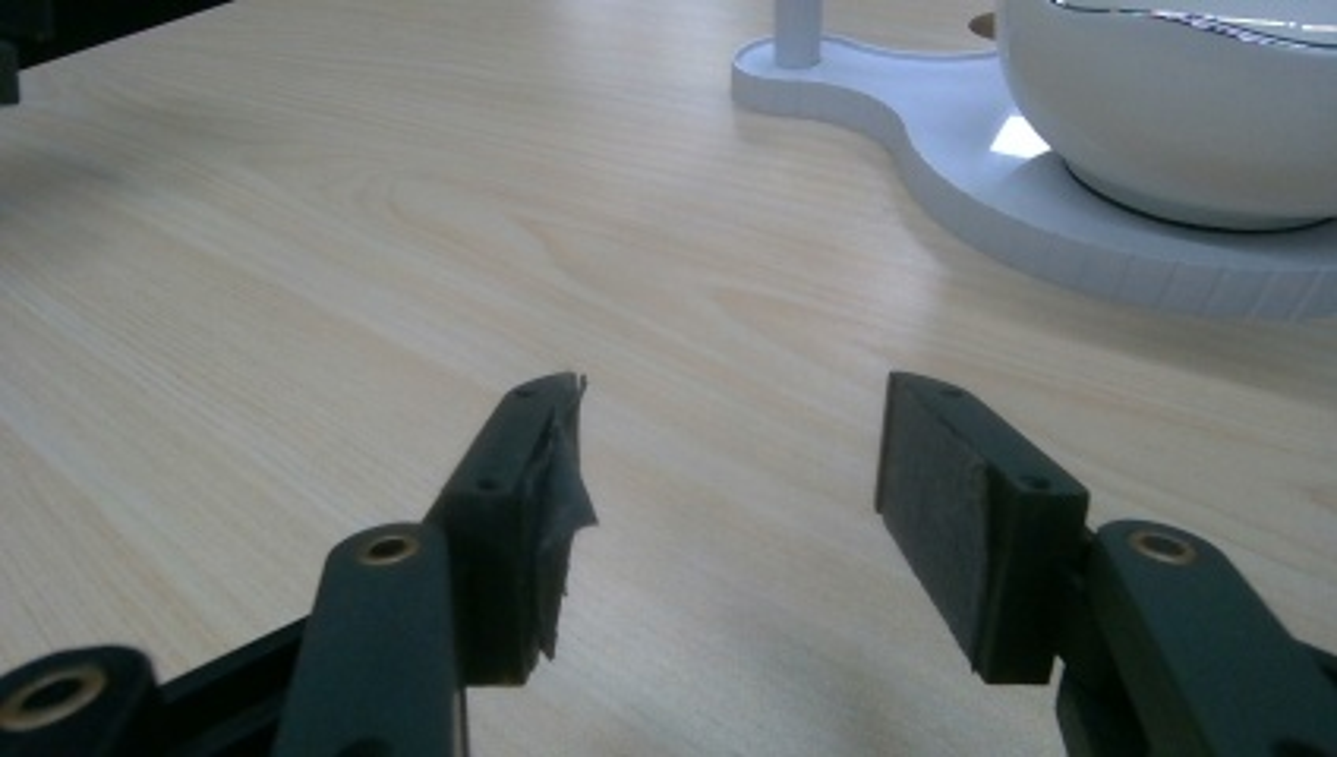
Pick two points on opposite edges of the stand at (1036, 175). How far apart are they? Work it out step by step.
Real span ≈ 23.7 cm
Endpoints: (761, 39), (1323, 318)
Span in the image = √((1323 − 761)² + (318 − 39)²) = 627 px
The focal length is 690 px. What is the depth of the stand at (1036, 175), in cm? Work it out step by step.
Depth = focal length × real span ÷ span in the image = 690 × 23.7 ÷ 627 = 26.1 cm
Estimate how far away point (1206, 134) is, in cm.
15.7
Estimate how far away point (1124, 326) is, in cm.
18.3
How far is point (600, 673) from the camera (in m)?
0.131
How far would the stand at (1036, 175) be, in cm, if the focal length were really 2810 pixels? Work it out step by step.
Depth = focal length × real span ÷ span in the image = 2810 × 23.7 ÷ 627 = 106.2 cm
